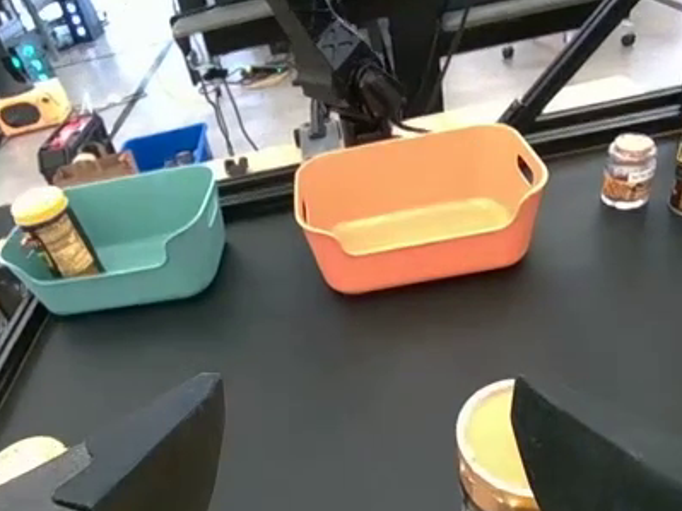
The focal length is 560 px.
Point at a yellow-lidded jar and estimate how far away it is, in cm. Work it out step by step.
Pixel: (45, 217)
Opposite edges: (30, 190), (75, 275)
Size in pixels = √((75 − 30)² + (275 − 190)²) = 96 px
True size ≈ 9.1 cm
Distance from the camera = focal length × true size ÷ size in pixels = 560 × 9.1 ÷ 96 = 53.1 cm
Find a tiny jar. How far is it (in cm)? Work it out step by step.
Pixel: (633, 151)
Opposite edges: (622, 209), (637, 134)
Size in pixels = √((637 − 622)² + (209 − 134)²) = 76 px
True size ≈ 6.9 cm
Distance from the camera = focal length × true size ÷ size in pixels = 560 × 6.9 ÷ 76 = 50.8 cm
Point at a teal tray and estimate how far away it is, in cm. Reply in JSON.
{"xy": [147, 212], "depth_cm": 62.0}
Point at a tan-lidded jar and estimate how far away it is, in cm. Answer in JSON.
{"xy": [493, 472], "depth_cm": 21.9}
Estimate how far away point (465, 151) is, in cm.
54.7
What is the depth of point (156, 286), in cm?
52.5
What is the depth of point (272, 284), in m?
0.538
